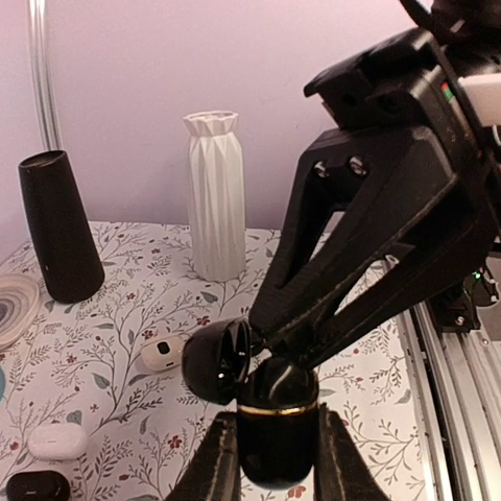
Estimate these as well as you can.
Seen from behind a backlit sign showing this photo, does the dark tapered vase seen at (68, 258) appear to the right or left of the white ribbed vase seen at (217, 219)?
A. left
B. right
B
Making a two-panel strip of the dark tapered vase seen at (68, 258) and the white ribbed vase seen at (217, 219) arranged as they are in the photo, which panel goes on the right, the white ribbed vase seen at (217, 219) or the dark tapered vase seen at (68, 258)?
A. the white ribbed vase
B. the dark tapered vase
A
